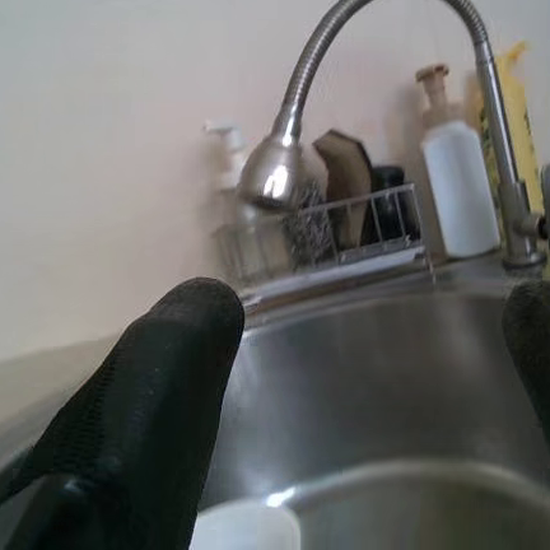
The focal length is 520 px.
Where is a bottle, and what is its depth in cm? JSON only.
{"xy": [453, 155], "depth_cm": 49.3}
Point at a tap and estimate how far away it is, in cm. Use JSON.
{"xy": [269, 180], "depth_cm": 30.0}
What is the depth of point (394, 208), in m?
0.496
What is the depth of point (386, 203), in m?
0.493
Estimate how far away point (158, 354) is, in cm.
7.0
